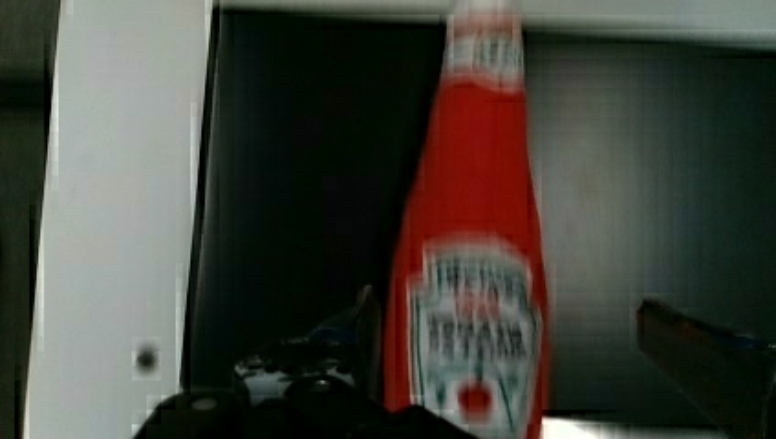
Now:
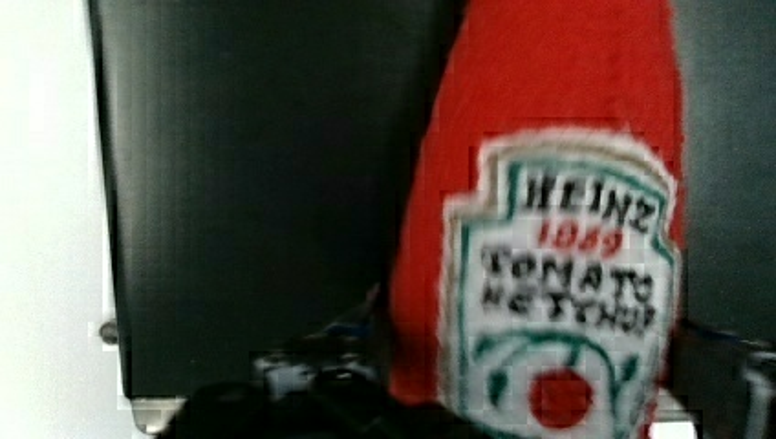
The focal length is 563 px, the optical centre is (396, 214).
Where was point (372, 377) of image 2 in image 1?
on the gripper
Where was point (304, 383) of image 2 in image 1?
on the gripper
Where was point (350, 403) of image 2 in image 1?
on the gripper
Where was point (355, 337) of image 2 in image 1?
on the gripper
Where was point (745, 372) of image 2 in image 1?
on the gripper
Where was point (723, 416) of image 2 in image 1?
on the gripper
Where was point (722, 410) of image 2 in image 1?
on the gripper
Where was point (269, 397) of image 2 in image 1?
on the gripper
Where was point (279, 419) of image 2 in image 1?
on the gripper
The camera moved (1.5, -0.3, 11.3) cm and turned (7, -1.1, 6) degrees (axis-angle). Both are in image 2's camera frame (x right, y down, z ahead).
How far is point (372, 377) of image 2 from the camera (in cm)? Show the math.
Match in image 1: it moves with the camera, so can't triangulate
Depth ≈ 11.4 cm
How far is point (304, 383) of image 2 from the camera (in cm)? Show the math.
Match in image 1: it moves with the camera, so can't triangulate
Depth ≈ 10.5 cm
